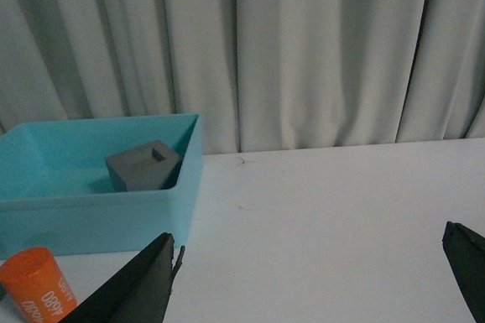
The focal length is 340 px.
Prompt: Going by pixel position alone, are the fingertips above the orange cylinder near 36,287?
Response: yes

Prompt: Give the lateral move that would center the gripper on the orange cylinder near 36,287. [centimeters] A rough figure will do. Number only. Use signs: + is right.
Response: -23

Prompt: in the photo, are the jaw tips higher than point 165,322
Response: yes

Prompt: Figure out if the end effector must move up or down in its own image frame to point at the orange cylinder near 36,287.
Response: down

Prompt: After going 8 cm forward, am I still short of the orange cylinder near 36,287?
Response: yes

